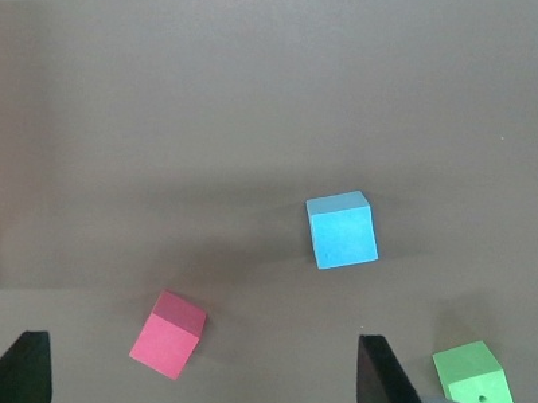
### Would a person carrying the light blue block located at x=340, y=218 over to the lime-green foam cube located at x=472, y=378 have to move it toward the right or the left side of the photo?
right

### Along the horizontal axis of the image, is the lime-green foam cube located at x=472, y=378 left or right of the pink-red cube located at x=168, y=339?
right

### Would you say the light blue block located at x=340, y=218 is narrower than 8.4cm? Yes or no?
Yes.

